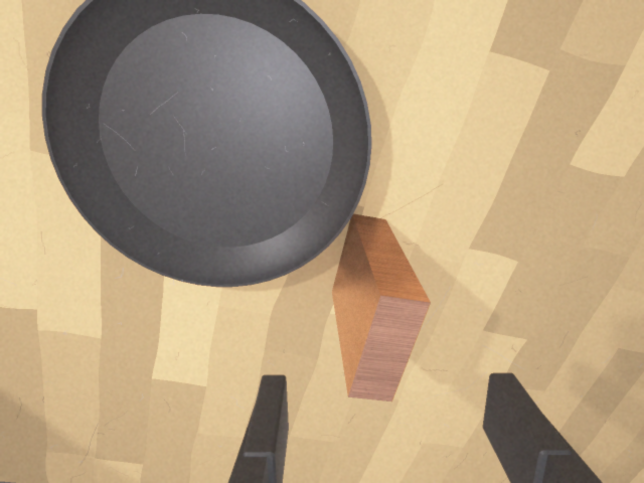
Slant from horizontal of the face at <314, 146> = 0 degrees
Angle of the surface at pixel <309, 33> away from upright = 46 degrees
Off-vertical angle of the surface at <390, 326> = 90 degrees
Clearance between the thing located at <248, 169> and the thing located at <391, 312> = 0.005 m
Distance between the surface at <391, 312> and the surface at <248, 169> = 0.116 m
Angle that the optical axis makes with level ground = 64 degrees
